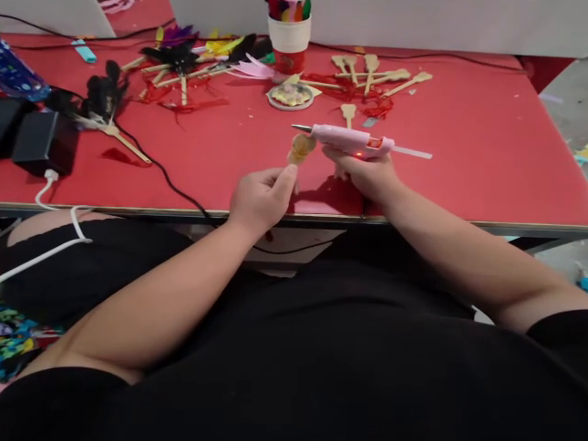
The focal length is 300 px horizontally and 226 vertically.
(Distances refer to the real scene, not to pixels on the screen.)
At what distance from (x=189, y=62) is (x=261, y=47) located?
0.497ft

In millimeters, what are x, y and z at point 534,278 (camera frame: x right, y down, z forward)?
(272, 86, 325)

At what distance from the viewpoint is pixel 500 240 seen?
35.8 cm

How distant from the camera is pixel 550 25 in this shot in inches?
25.57

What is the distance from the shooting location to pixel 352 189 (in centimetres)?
45.9

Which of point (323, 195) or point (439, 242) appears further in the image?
point (323, 195)

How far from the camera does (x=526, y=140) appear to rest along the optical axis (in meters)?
0.534

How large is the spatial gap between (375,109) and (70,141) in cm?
53.6

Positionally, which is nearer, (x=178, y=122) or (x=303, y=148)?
(x=303, y=148)

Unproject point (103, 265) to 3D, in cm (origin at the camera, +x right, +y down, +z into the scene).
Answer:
(-22.8, 7.2, 36.2)

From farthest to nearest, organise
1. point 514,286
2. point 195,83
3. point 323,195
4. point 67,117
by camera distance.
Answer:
point 195,83, point 67,117, point 323,195, point 514,286

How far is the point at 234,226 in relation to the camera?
0.368 metres

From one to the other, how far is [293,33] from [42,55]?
53.8cm

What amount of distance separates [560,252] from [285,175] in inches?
57.50

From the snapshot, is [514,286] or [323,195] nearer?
[514,286]

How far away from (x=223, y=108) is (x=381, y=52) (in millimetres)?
410

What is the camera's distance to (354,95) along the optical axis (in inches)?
22.92

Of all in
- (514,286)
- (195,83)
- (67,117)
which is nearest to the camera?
(514,286)

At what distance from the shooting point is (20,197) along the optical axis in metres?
0.477

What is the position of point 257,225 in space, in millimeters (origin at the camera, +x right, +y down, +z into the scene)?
(-45, 9, 369)

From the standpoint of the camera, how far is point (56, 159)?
1.540 feet

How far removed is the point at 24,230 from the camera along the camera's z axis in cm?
37.7

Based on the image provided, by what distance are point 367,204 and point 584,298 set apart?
0.283 meters
